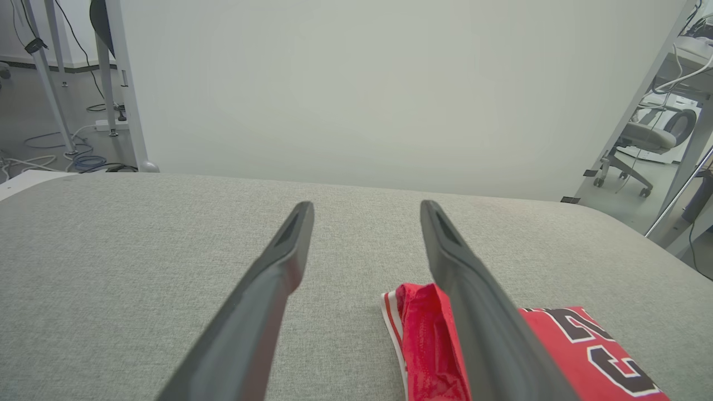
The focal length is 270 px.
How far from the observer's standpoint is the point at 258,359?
0.202 ft

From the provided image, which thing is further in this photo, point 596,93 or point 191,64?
point 596,93

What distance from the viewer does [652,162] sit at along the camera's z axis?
248.6 cm

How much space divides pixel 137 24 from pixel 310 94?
36.6 cm

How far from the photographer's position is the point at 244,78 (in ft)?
1.922

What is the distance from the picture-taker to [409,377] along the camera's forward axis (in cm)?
18.5

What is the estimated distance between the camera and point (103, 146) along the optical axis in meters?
1.210

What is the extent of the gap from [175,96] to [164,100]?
0.099 ft

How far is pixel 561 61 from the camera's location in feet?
1.973

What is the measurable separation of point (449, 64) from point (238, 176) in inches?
22.73

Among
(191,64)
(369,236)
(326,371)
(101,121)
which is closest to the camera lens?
(326,371)

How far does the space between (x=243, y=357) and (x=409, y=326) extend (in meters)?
0.180

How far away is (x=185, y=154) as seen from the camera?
2.187 ft

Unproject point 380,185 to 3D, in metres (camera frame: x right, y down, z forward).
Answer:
(0.065, -0.011, 0.740)

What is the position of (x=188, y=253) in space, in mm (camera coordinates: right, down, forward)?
(-172, 65, 273)

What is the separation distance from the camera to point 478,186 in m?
0.759

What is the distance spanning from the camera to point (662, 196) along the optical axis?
6.752 ft

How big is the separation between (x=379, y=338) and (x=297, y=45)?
1.828ft

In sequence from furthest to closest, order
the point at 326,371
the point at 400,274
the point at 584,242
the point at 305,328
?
the point at 584,242 → the point at 400,274 → the point at 305,328 → the point at 326,371

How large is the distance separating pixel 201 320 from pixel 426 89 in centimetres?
59.6

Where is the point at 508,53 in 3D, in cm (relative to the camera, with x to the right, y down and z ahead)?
(33.3, -29.9, 58.8)

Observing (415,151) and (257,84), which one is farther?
(415,151)

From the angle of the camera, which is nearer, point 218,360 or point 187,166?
point 218,360
